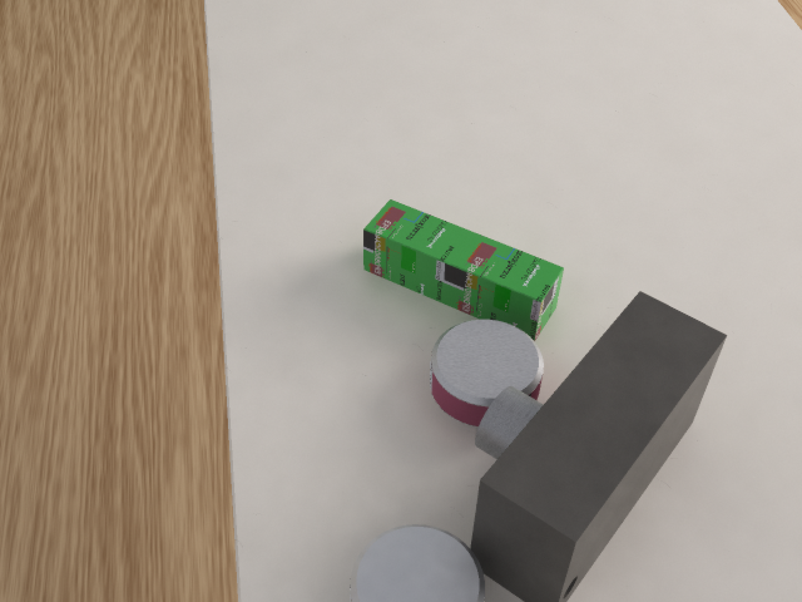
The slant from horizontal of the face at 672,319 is 0°.
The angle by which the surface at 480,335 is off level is 0°.
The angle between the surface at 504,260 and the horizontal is 0°.
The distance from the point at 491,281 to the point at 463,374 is 3.5 in.
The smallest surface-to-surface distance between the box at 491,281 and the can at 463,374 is 0.7 in.
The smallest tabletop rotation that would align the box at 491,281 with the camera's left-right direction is 30°.
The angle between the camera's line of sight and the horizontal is 47°.
